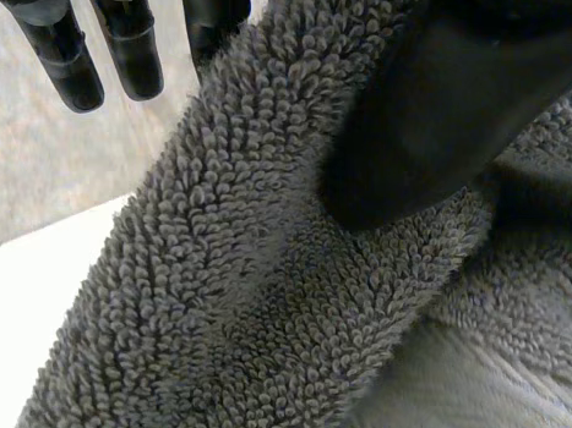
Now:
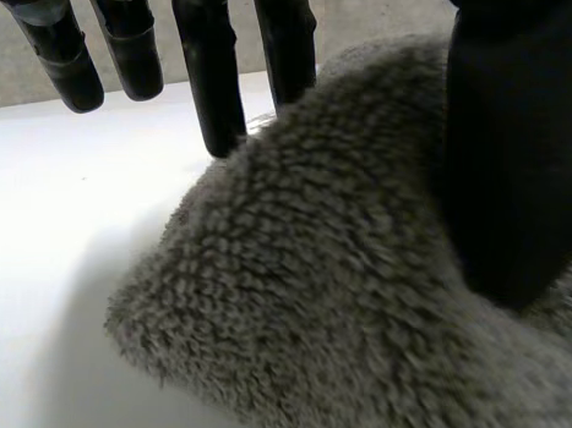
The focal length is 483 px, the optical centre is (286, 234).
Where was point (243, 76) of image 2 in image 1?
[100, 209]
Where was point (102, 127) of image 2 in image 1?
out of view
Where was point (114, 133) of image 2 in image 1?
out of view
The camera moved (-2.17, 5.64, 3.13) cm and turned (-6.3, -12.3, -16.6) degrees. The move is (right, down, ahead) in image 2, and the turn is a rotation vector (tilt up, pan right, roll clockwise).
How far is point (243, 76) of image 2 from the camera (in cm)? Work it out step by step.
Match in image 1: (100, 209)
Lens distortion: small
Corrected for the turn = (100, 209) rotated by (6.3, 12.3, 16.6) degrees = (230, 123)
Shift in y = 123 - 76 = 47 px
Pixels from centre = 123 - 234 = -111 px
Depth = (focal length * move down - pixels from centre * move ahead) / shift = (483 * 5.64 - (-111) * 3.13) / 47 = (2724.12 - (-347.43)) / 47 = 3071.55 / 47 = 65.4 cm
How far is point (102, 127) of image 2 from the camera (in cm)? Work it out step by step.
Match in image 1: out of view, so can't triangulate
Depth by eye ~ 48.4 cm
